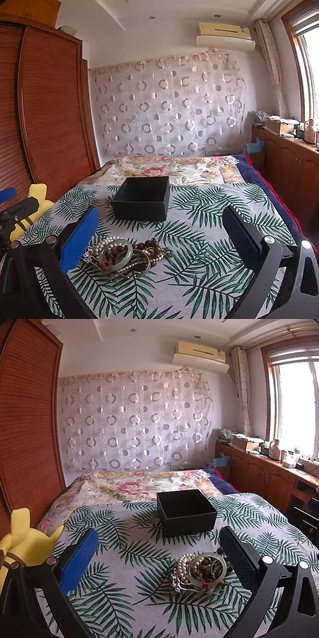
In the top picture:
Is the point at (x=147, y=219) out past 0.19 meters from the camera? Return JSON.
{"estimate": true}
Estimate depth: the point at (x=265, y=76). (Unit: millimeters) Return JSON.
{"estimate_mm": 1637}
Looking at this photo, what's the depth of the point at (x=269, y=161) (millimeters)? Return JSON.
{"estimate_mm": 1479}
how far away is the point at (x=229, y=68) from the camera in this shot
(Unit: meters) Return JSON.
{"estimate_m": 1.729}
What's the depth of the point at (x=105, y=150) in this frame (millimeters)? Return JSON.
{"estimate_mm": 2426}
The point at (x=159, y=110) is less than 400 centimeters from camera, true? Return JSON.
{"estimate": true}
